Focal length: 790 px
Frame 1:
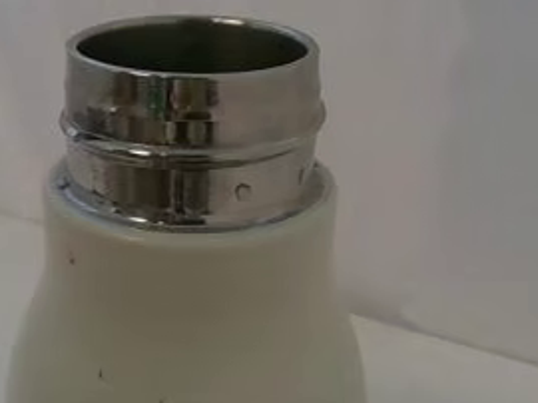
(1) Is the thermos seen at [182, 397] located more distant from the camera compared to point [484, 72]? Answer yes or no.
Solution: No.
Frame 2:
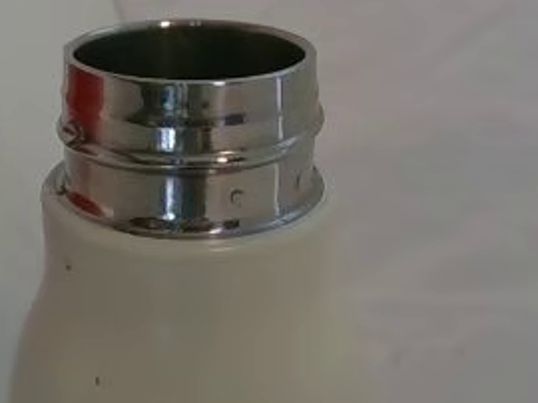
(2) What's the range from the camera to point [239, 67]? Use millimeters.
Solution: 143mm.
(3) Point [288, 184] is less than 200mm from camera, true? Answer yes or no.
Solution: Yes.
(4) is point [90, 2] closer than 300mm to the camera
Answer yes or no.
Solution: No.
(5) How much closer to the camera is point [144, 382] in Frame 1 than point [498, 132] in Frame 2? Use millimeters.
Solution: 318mm.
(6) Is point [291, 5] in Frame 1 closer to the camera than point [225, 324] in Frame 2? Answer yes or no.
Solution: No.
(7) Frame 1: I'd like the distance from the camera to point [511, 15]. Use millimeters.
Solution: 368mm.
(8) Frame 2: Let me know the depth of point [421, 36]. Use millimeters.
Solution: 446mm.
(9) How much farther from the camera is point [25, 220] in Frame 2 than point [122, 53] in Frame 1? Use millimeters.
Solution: 186mm.
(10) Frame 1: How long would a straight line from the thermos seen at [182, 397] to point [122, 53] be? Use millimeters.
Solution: 61mm.
